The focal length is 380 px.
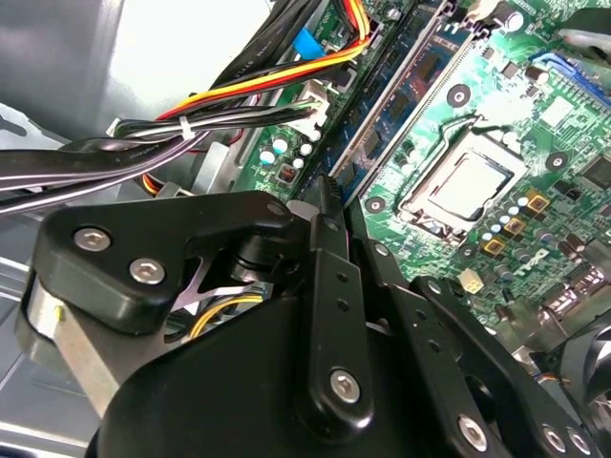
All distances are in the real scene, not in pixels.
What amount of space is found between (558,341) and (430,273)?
9.9 centimetres

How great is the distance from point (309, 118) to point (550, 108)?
129mm

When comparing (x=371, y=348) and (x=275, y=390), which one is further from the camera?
(x=371, y=348)

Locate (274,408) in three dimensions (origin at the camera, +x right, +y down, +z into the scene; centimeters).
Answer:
(-0.5, 3.1, 6.3)

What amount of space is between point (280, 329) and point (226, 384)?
0.019 metres

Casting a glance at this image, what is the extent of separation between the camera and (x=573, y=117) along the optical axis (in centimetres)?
20.0

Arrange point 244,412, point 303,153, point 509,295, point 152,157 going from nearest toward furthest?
point 244,412
point 152,157
point 303,153
point 509,295

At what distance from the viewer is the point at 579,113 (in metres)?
0.199

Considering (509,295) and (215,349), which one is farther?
(509,295)

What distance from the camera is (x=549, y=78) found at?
0.618 feet

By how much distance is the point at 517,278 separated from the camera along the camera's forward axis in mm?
266

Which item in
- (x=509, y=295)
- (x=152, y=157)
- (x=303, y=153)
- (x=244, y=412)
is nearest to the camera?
(x=244, y=412)

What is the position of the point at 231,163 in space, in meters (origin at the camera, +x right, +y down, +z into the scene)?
(-0.043, -0.037, 0.223)

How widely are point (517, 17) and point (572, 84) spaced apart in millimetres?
49

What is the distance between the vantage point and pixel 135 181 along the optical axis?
18.6 cm

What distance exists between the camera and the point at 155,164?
0.152 m

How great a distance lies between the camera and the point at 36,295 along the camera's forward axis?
0.240ft

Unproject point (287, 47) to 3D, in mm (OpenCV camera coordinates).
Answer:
(-6, -66, 140)

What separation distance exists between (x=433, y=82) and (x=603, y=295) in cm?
22.1

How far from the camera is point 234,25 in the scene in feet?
0.616

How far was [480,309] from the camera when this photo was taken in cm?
28.3

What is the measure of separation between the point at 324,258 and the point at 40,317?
0.212 ft

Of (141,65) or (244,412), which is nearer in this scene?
(244,412)
